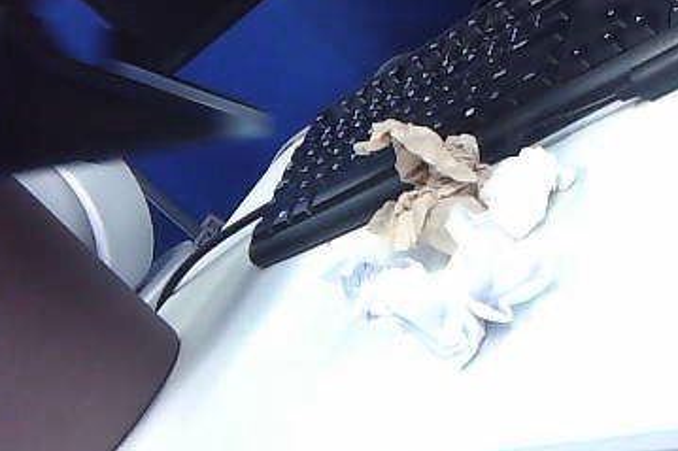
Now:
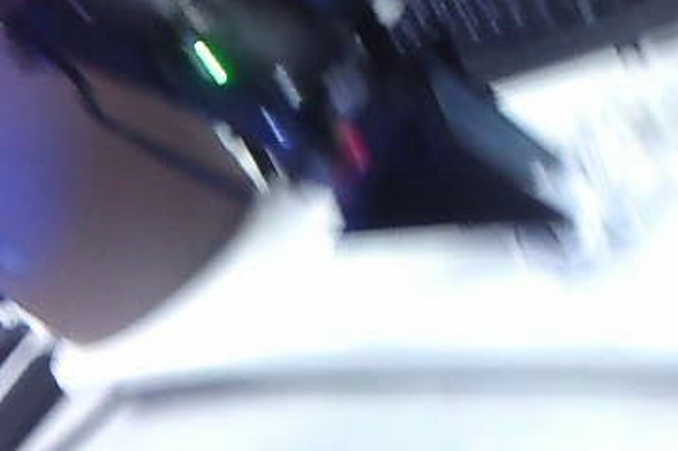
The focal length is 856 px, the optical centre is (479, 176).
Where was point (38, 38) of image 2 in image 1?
moved
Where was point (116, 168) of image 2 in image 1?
[21, 341]
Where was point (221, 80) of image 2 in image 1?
moved
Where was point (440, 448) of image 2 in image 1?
out of view
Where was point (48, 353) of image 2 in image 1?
out of view
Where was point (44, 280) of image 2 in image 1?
out of view
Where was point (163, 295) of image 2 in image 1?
out of view
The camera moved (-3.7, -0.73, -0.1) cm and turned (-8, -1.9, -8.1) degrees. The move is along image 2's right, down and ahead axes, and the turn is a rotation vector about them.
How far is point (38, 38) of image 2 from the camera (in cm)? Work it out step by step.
In image 1: it moved, so can't triangulate
Depth ~ 30.6 cm
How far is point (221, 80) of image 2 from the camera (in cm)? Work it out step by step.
In image 1: it moved, so can't triangulate
Depth ~ 28.9 cm
